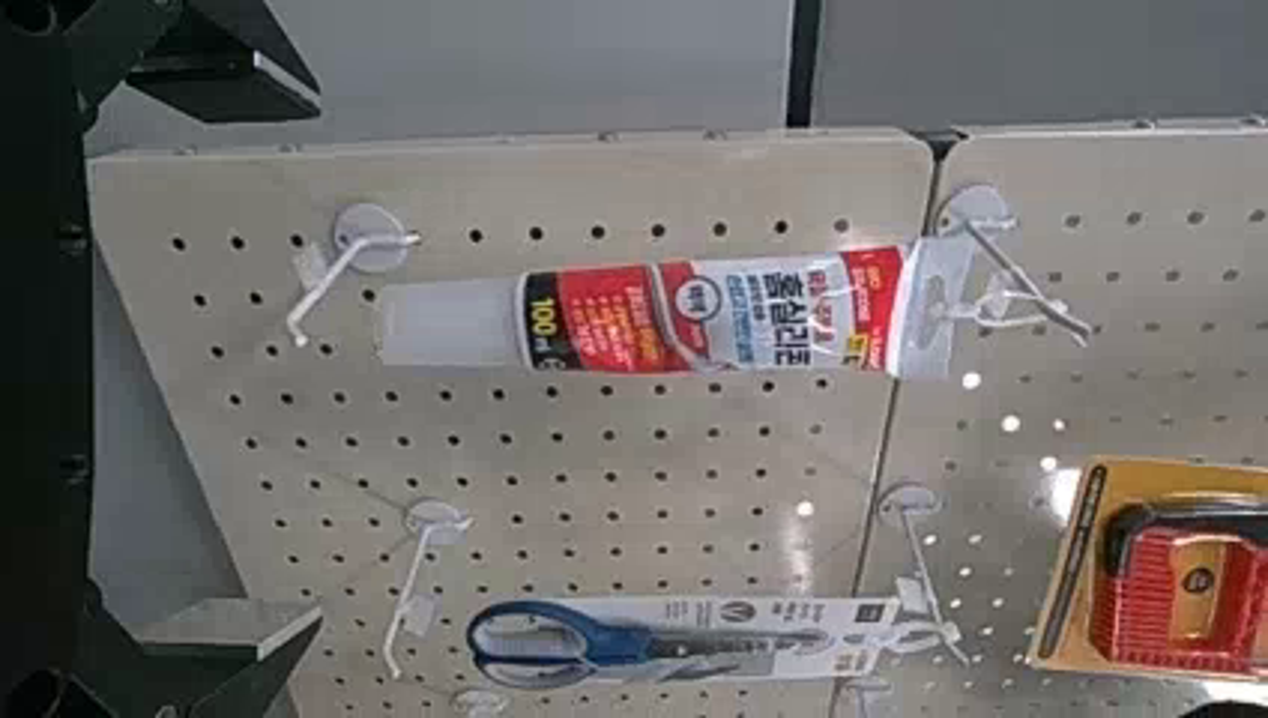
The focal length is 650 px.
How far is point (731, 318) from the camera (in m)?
0.22
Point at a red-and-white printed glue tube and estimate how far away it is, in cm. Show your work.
Pixel: (776, 312)
Opposite edges: (380, 349), (923, 307)
Apparent span = sqrt((923 - 380)^2 + (349 - 307)^2) = 545 px
Actual span ≈ 19.4 cm
Distance from the camera = focal length * actual span / apparent span = 650 * 19.4 / 545 = 23.1 cm
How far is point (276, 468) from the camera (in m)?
0.37
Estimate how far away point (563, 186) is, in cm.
29.8
